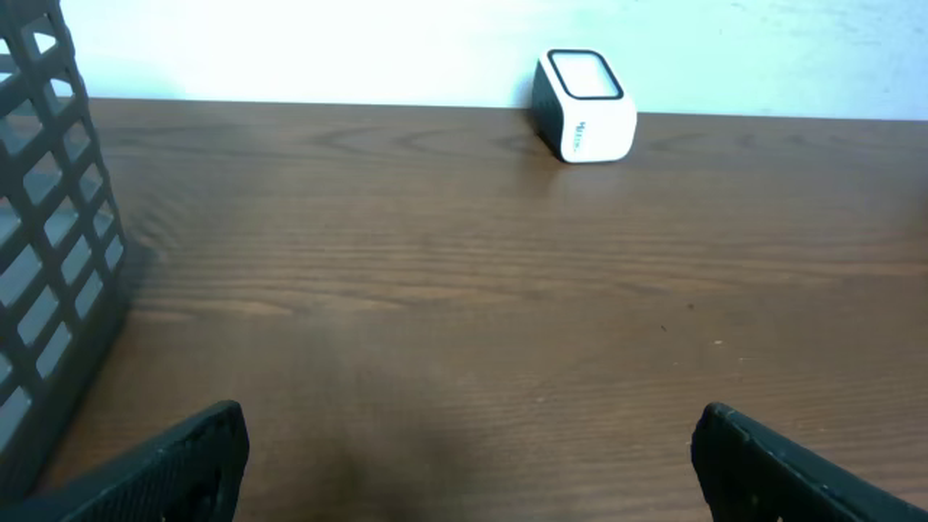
Input: How broad is the white barcode scanner? Use cm. Digits only.
Output: 11.9
Input: Could you estimate how far the white barcode scanner is from the camera? Use cm. Digits only.
Output: 48.1
